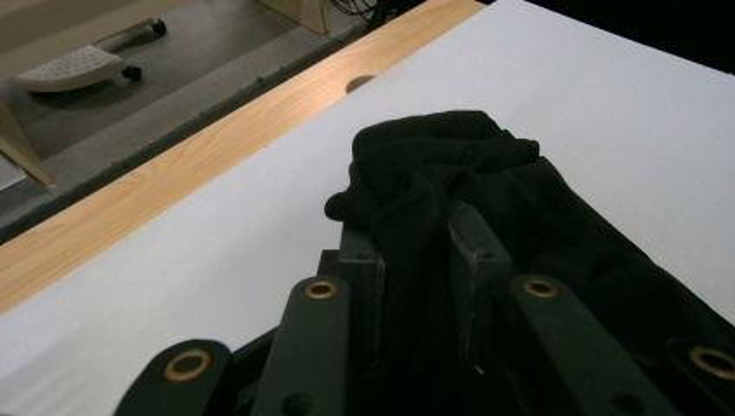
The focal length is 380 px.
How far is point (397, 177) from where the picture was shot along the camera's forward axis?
12.6 cm

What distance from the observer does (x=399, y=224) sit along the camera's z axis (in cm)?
9.4

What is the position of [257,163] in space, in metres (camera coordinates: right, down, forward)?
(-0.104, -0.042, 0.353)

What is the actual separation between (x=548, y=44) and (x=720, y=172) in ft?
0.717

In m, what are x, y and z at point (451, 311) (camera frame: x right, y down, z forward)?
(0.020, 0.024, 0.089)

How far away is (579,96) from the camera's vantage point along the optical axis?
0.379 metres

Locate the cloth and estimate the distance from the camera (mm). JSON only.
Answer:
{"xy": [484, 200], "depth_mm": 132}

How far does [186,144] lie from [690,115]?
0.502 metres

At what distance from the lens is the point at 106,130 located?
4.226 ft

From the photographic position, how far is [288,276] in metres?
0.285

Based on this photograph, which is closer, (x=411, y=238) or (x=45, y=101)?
(x=411, y=238)

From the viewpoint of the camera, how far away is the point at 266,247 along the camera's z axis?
301 millimetres

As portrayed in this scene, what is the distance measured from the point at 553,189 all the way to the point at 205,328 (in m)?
0.241

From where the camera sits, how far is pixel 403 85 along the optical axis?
40.6cm

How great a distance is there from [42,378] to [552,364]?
331 mm

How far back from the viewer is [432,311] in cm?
9.0

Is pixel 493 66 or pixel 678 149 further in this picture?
pixel 493 66

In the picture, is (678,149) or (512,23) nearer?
(678,149)
